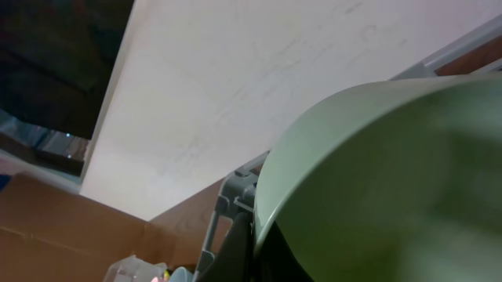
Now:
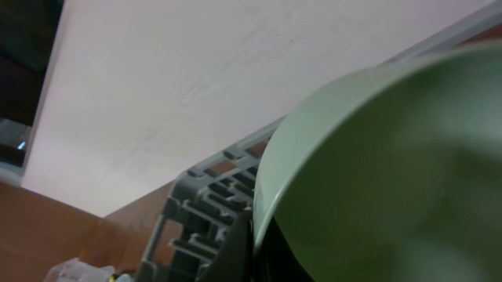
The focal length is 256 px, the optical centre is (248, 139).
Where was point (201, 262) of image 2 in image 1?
hidden
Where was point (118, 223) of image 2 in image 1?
[164, 226]
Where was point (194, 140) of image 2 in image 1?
[235, 144]
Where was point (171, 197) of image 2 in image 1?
[221, 195]
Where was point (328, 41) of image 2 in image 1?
[358, 48]
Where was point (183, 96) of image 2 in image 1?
[226, 105]
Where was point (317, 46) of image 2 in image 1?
[348, 53]
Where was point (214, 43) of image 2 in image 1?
[254, 57]
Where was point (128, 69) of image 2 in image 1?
[177, 85]
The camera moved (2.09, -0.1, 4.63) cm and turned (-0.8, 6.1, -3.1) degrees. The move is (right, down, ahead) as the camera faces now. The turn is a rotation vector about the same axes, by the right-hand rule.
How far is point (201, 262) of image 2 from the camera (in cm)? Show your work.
In image 1: hidden, so can't triangulate
Estimated depth ≈ 38.7 cm
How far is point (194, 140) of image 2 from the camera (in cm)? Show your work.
In image 1: (235, 144)
Lens distortion: small
Without the rotation = (235, 144) rotated by (0.8, -6.1, 3.1) degrees = (207, 139)
Parallax in x = 207 - 194 = 13 px
Pixels from centre = 207 - 248 = -41 px
Depth = (focal length × move right - pixels from centre × move ahead) / parallax = (256 × 2.09 - (-41) × 4.63) / 13 = (535.04 - (-189.83)) / 13 = 724.87 / 13 = 55.8 cm
